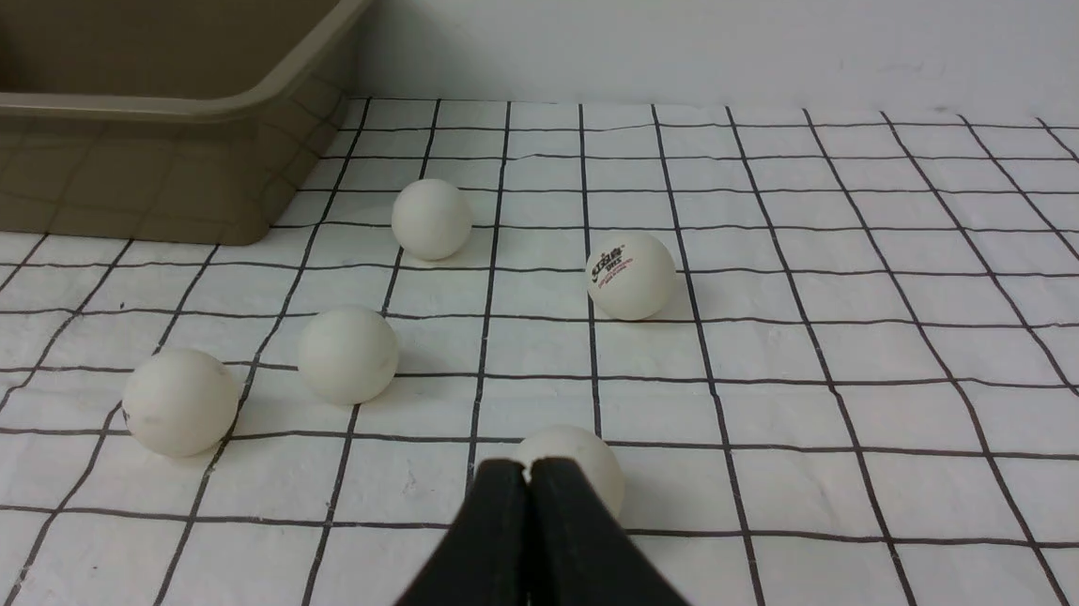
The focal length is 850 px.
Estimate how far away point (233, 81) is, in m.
0.543
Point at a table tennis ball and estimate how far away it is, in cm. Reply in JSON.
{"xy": [183, 388], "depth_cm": 29.3}
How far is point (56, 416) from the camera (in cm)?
31.5
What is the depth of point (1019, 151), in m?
0.470
